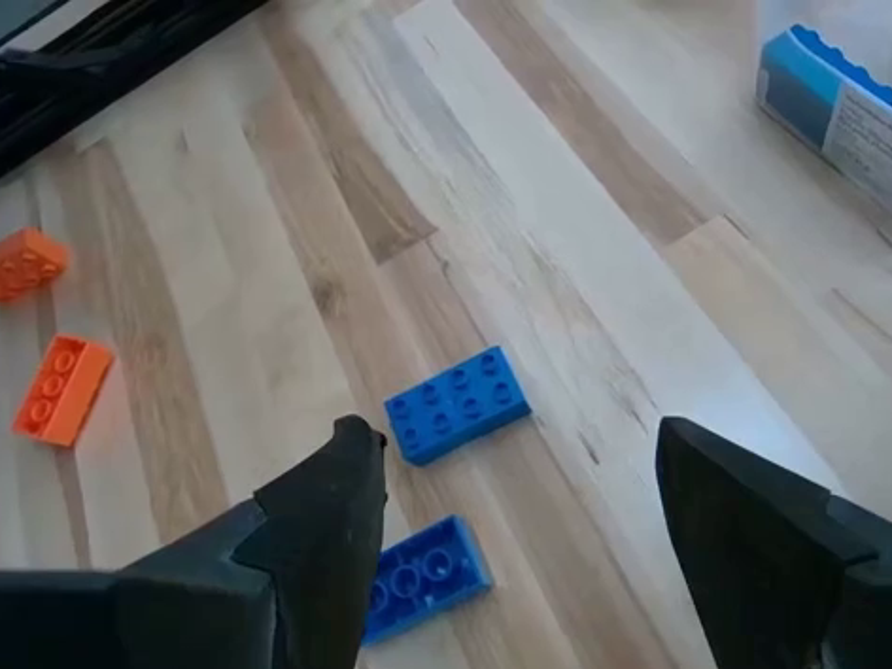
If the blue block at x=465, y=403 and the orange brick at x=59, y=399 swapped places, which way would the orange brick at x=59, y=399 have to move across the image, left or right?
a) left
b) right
b)
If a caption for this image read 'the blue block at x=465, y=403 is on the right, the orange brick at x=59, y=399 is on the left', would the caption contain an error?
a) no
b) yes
a)
